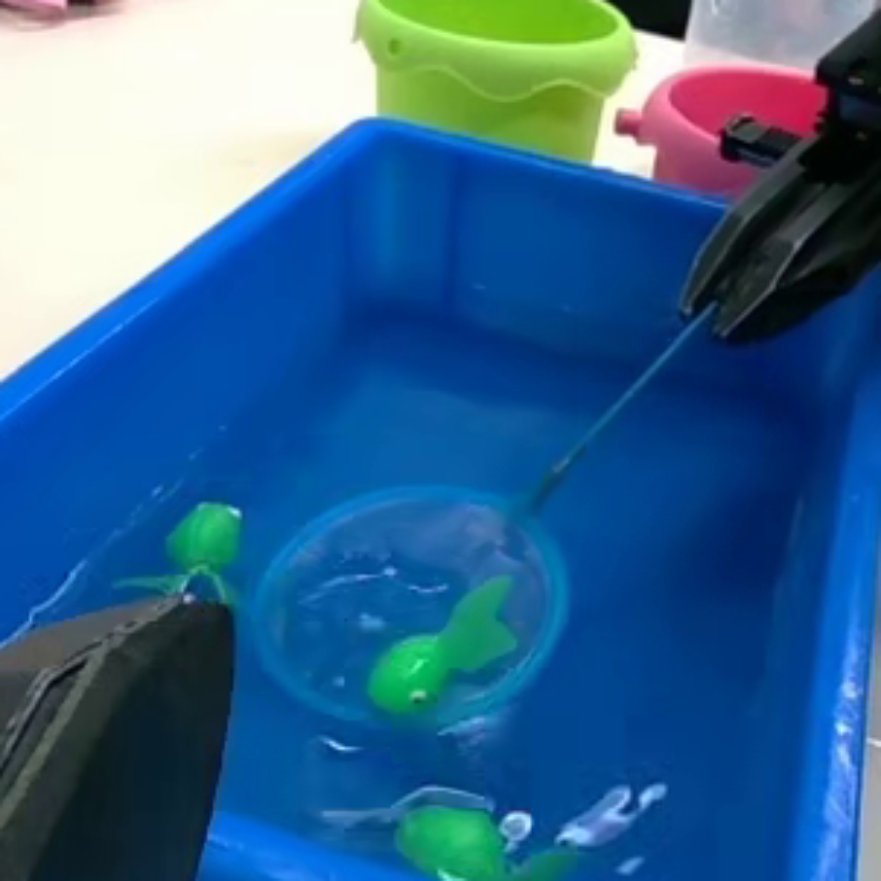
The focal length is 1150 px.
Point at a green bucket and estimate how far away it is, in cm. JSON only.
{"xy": [497, 56], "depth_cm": 41.3}
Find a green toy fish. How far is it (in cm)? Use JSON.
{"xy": [456, 844], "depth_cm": 21.4}
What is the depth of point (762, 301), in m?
0.272
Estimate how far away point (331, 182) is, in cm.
34.6
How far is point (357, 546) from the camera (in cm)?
28.1
